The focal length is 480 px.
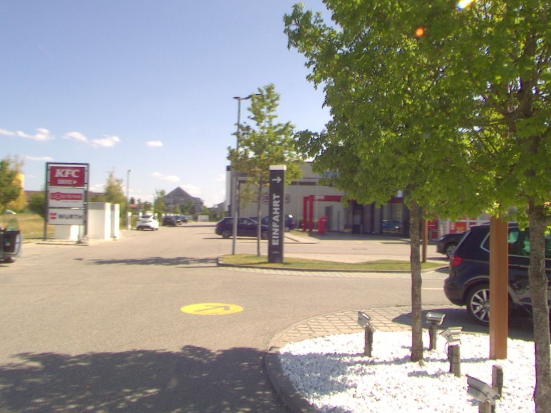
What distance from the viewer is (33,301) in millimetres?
8531

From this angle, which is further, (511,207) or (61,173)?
(61,173)

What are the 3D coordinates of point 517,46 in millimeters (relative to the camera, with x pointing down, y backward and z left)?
(-794, -2578, -1244)

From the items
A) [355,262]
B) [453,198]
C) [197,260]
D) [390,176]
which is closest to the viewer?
[453,198]

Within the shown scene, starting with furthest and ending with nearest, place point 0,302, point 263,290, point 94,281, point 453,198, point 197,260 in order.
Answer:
point 197,260 > point 94,281 > point 263,290 > point 0,302 > point 453,198

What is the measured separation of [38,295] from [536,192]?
8.92 m

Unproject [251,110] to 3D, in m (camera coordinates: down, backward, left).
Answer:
(-3.30, -17.19, 0.88)

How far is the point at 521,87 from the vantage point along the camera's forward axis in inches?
109

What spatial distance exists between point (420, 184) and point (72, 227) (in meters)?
27.4

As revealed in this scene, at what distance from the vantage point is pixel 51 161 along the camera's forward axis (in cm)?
2658

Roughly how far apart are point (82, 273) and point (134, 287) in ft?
10.6

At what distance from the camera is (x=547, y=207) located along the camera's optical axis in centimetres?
323

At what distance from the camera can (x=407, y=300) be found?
9.64 m

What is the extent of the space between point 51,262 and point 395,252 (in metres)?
15.7

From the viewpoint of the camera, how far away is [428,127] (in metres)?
3.10

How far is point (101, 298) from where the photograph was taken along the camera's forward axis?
8.89 meters

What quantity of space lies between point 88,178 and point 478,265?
77.6ft

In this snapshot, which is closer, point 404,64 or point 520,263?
point 404,64

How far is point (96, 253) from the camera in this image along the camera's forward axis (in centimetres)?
2041

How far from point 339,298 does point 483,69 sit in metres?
7.45

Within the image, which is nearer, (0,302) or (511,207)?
(511,207)

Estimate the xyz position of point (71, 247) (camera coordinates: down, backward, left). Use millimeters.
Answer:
(1997, -23646, 10290)

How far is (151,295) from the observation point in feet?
30.6
